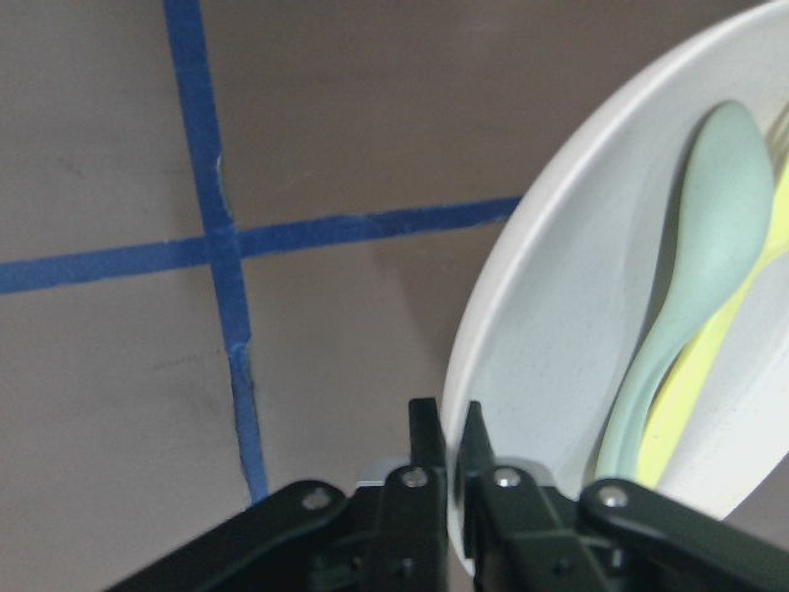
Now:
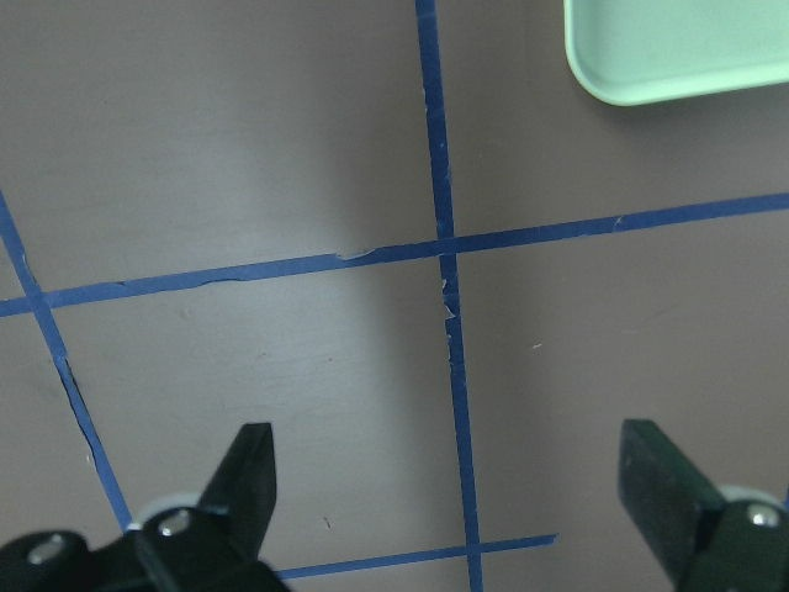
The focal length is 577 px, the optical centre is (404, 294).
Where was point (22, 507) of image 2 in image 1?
out of view
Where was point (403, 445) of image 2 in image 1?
hidden
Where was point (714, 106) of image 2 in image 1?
out of view
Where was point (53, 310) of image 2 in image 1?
[245, 262]
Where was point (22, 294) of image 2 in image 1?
[198, 233]
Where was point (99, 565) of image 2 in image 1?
on the gripper
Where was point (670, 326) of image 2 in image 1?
out of view
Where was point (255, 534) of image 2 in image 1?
on the gripper
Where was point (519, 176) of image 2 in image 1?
out of view
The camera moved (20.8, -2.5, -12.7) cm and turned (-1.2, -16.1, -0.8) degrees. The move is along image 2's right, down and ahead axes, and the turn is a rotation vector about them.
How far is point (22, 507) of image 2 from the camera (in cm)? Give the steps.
Match in image 1: out of view, so can't triangulate
Estimated depth: about 38.9 cm
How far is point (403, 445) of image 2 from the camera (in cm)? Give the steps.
Match in image 1: hidden, so can't triangulate
Estimated depth: about 38.5 cm
